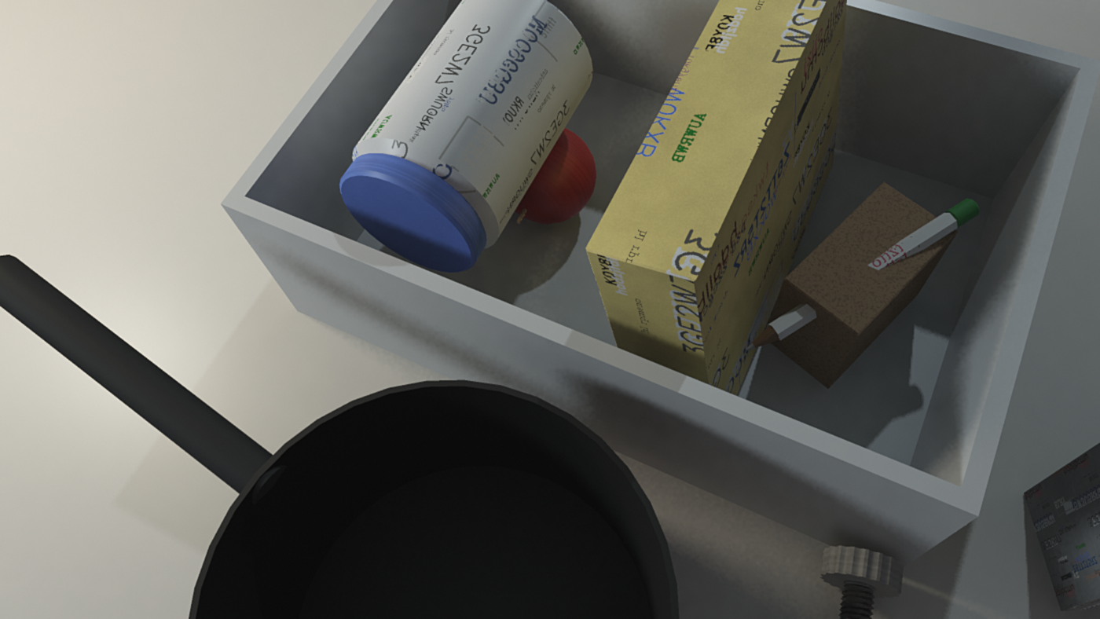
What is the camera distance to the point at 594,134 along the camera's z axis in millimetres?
594

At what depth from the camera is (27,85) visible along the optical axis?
2.162 ft

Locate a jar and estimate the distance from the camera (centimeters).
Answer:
(467, 131), 42.1 centimeters

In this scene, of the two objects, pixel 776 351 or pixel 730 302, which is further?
pixel 776 351

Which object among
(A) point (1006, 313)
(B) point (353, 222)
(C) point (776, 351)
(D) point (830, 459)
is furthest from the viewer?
(B) point (353, 222)

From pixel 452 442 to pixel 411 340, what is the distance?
2.73 inches

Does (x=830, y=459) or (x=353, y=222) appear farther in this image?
(x=353, y=222)

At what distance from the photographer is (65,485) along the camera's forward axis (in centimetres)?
50.6

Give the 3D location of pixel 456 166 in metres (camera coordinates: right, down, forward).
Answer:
(-0.045, -0.068, 0.415)

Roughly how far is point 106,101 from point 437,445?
402 millimetres

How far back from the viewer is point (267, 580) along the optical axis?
1.368 ft

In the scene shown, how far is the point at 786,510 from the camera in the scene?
0.444 m

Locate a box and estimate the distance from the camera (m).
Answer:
(724,188), 0.365 m

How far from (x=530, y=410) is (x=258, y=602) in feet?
0.526

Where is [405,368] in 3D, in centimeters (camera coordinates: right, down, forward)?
(-8.8, 3.6, 52.6)

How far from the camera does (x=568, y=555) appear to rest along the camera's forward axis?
0.463 meters

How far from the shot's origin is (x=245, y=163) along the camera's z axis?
608mm

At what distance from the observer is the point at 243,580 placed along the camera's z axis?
39.3 cm

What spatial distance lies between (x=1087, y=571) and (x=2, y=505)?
0.581 metres
